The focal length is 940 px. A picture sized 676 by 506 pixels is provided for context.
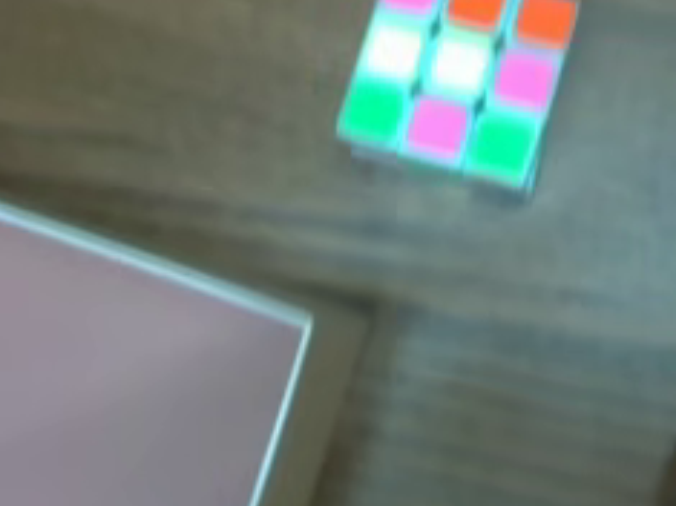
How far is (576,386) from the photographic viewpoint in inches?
11.75

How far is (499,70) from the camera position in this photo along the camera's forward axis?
0.253 metres

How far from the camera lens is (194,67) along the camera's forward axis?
330 millimetres

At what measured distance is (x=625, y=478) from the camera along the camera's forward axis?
0.964ft

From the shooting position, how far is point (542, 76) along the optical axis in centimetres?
25.0

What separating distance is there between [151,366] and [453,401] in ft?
0.334

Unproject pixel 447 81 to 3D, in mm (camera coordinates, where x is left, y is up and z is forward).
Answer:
(-31, 48, 255)

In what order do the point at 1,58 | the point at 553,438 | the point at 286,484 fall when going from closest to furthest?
the point at 286,484
the point at 553,438
the point at 1,58

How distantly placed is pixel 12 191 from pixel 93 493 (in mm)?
108

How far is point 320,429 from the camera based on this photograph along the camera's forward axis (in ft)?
0.929

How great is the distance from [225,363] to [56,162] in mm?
95

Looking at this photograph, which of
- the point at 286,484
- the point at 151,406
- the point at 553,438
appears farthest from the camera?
the point at 151,406

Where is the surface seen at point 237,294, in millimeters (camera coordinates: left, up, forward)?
(23, -9, 225)

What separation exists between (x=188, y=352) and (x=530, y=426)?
0.378 feet

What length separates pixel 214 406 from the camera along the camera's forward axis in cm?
31.9

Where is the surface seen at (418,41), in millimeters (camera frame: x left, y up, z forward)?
(-23, 60, 258)

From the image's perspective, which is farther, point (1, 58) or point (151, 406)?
point (1, 58)

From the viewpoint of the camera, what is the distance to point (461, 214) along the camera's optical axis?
1.013ft

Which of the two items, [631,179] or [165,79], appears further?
[165,79]

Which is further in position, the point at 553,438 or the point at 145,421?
the point at 145,421

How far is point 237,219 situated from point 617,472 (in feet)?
0.485

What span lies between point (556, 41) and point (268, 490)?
0.455ft

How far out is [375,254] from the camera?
31.3 cm
